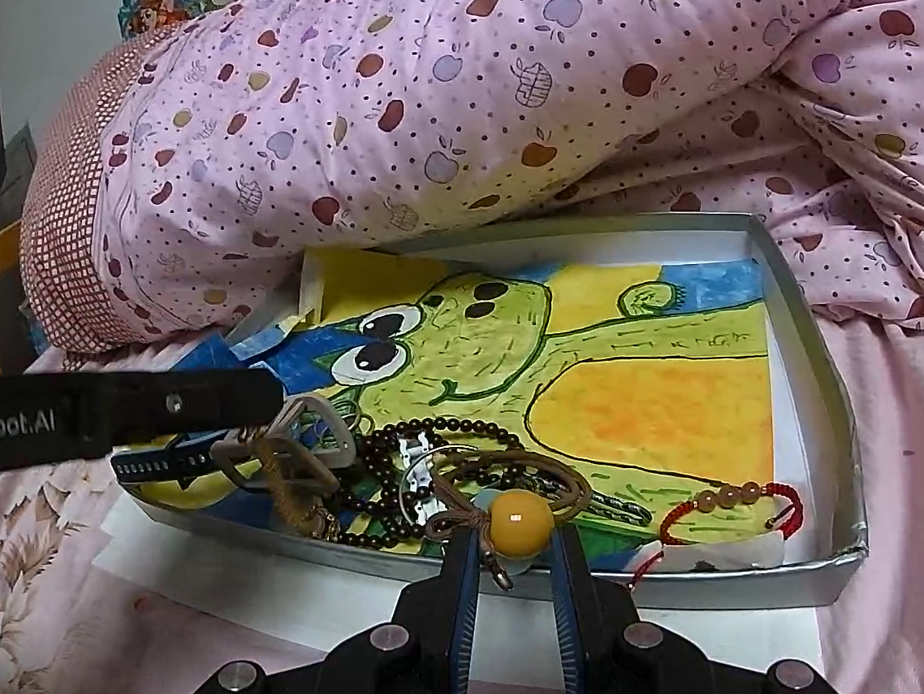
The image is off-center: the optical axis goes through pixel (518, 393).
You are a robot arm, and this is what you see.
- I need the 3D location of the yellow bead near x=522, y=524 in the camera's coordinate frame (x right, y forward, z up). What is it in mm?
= (3, 121, -27)
